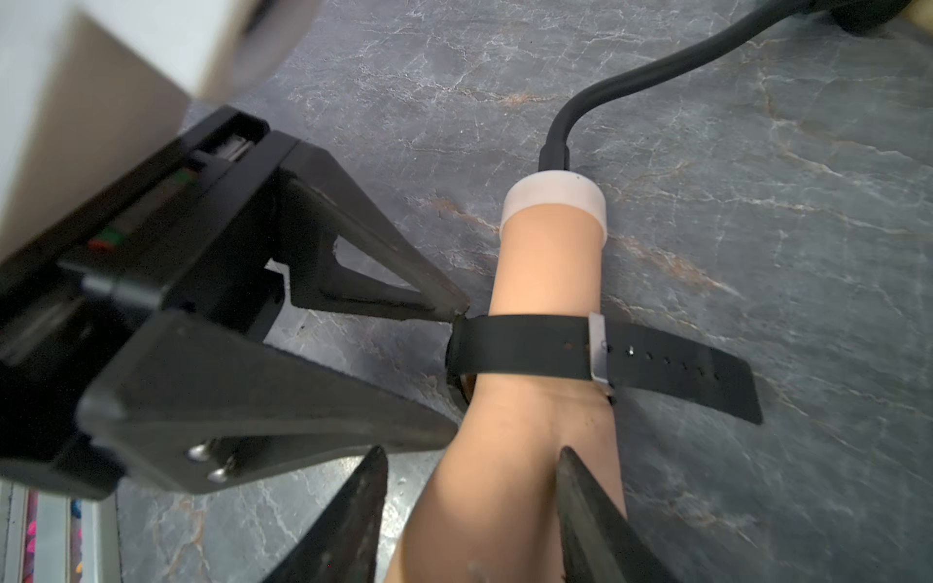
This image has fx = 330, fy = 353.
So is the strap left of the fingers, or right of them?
Right
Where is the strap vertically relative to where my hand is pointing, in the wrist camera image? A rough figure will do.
Up 3 cm
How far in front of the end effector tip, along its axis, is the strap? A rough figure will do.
2 cm
